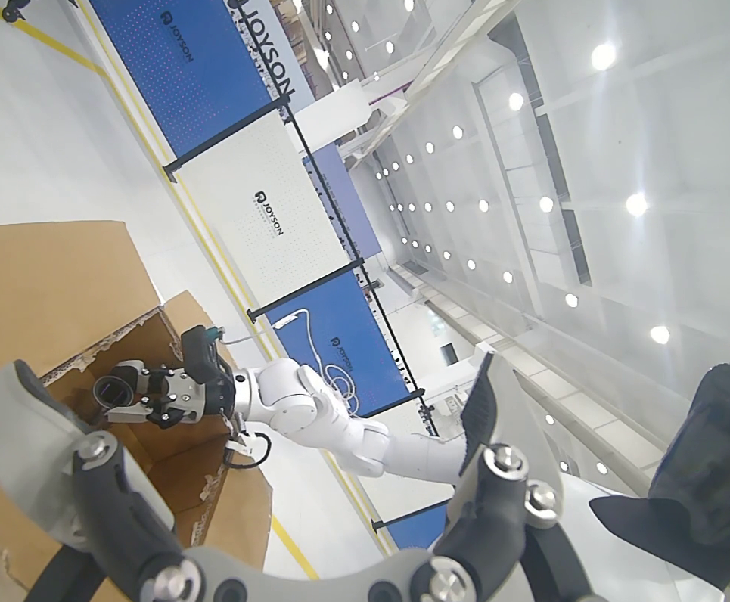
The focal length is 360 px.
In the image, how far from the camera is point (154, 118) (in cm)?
283.5

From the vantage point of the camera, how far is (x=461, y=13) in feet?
16.074

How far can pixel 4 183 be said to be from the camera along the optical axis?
3.980 feet

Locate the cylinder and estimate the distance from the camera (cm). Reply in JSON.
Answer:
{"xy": [112, 389], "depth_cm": 41.5}

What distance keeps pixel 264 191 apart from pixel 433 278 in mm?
5297

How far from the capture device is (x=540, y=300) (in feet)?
21.015

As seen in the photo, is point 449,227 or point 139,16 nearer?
point 139,16

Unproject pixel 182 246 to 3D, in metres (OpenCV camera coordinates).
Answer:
(-1.364, -0.417, 2.611)

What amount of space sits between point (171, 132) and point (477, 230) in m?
5.512

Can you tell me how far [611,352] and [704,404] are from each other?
597.9cm

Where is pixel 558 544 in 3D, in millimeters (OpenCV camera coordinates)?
(43, 53, 78)

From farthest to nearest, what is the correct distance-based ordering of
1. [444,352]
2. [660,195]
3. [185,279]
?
[444,352] → [660,195] → [185,279]

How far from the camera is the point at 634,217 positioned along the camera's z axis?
4.583 metres

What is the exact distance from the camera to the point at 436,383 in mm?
5882

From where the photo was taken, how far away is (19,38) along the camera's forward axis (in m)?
1.699

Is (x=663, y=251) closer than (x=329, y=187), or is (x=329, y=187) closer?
(x=329, y=187)

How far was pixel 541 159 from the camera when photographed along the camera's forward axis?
211.44 inches

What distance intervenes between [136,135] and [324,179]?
4.958 feet
